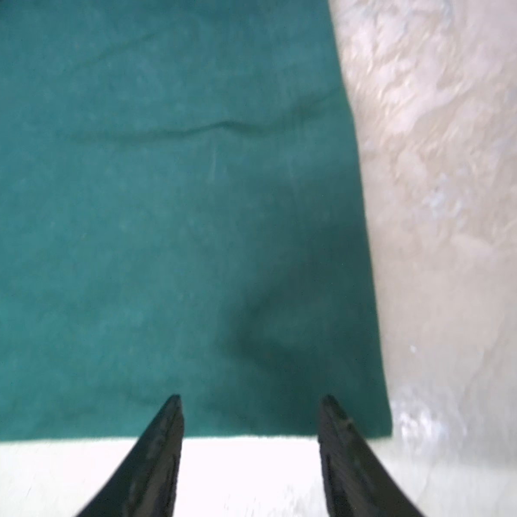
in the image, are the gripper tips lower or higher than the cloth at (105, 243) lower
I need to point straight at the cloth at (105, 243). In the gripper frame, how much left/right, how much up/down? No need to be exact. 6 cm left, 3 cm up
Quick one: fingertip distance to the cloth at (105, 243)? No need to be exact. roughly 9 cm
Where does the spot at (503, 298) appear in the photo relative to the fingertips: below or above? above
